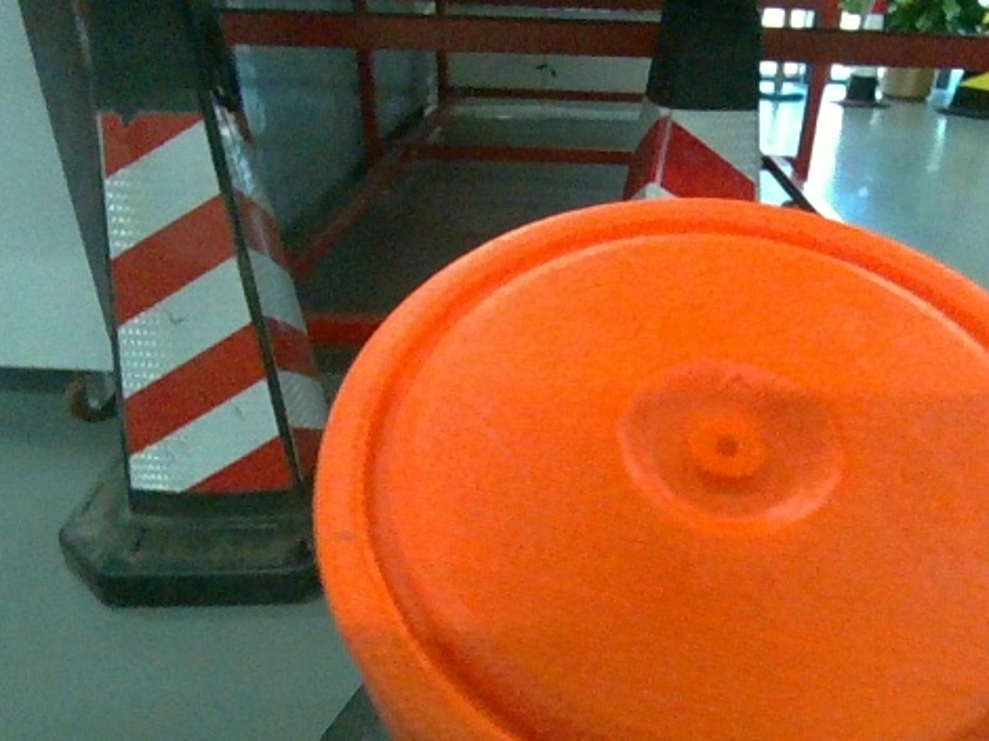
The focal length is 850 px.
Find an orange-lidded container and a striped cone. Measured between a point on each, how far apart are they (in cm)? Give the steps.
Orange-lidded container: at (741, 552), depth ≈ 6.6 cm
Striped cone: at (699, 142), depth ≈ 86.5 cm
Gap across the image ≈ 36.1 cm
Depth gap = 86.5 − 6.6 = 79.9 cm
Straight-line distance = √(gap across the image² + depth gap²) = √(36.1² + 79.9²) = 87.7 cm
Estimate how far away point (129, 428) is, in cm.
91.5
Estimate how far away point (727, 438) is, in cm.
6.5
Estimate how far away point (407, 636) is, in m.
0.067
